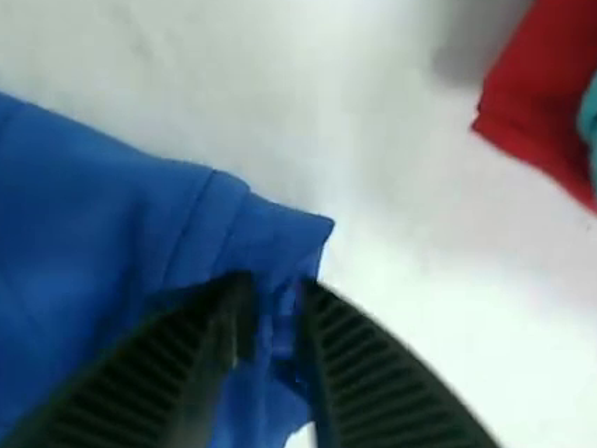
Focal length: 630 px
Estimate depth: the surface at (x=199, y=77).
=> In camera coordinates, the surface at (x=199, y=77) has a depth of 11.9 centimeters.
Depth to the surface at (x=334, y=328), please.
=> From the viewpoint of this photo, the surface at (x=334, y=328) is 11.1 centimeters away.
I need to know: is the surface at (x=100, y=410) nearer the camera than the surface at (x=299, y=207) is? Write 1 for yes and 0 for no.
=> 1
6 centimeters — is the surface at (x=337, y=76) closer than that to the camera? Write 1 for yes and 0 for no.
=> 0
